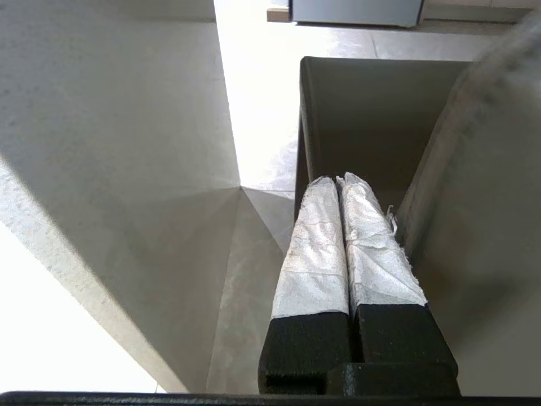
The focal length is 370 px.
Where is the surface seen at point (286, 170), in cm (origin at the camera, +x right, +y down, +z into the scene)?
(5.4, -10.5, 120.1)

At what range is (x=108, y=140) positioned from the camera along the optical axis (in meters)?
0.359

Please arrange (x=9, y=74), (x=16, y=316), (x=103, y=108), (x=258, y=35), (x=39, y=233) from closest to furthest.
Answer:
(x=9, y=74), (x=39, y=233), (x=103, y=108), (x=16, y=316), (x=258, y=35)

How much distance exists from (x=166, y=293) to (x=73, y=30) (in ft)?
1.167

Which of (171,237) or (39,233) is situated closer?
(39,233)

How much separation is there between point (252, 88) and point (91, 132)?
4.173 ft

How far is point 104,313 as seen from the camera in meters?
0.403

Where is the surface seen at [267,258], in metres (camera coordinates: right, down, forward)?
(-0.005, 0.147, 0.976)

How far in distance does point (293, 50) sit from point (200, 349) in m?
1.455

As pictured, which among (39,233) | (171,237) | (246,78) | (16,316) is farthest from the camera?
(246,78)

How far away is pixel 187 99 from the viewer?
58.8cm

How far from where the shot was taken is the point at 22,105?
0.819 feet

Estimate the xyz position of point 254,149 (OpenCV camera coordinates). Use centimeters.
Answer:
(-5.2, -18.2, 127.2)

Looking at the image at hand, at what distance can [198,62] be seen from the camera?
2.092 feet

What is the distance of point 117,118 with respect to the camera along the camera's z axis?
0.373 m

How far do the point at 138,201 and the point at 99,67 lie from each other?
152 mm

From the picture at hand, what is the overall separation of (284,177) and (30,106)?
94.7cm

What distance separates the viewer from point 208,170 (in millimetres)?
758

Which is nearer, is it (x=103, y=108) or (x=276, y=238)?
(x=103, y=108)

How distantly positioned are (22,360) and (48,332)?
6.7 centimetres

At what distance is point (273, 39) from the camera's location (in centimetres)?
181.6

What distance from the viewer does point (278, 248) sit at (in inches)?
38.91
